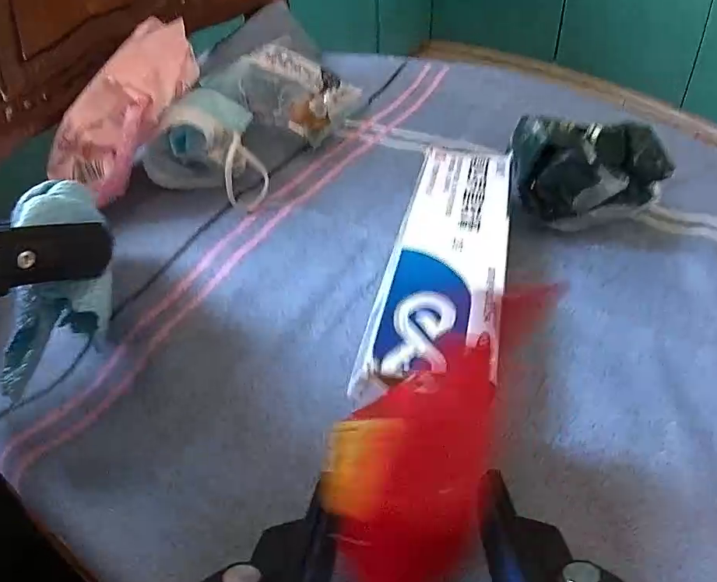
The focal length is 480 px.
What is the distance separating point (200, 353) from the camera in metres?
0.185

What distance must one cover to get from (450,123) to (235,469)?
238mm

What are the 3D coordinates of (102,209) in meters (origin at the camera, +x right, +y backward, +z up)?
(-0.163, -0.272, 0.057)

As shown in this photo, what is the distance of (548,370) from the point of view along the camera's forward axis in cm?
16.0

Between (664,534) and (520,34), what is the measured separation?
156.4cm

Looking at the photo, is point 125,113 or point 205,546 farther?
point 125,113

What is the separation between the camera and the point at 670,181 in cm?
23.2

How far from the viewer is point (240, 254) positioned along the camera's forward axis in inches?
8.78

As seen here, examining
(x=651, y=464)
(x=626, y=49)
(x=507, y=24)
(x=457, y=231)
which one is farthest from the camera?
(x=507, y=24)

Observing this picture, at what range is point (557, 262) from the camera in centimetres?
19.7

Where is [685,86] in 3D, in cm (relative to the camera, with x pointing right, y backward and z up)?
(95.7, -112.1, 67.8)

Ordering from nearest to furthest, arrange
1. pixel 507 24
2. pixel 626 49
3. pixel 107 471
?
1. pixel 107 471
2. pixel 626 49
3. pixel 507 24

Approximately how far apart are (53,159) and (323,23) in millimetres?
919

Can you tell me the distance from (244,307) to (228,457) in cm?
6.8

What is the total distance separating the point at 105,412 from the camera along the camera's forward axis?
0.170 m

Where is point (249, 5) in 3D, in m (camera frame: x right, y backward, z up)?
(-0.100, -0.356, 0.250)

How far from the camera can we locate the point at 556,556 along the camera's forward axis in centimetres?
7.3

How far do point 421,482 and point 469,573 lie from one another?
0.133ft

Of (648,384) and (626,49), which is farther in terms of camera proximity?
(626,49)

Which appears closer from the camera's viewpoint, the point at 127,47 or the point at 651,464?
the point at 651,464

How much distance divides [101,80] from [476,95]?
238 millimetres

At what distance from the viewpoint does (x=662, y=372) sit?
0.496 ft

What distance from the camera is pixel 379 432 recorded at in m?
0.113
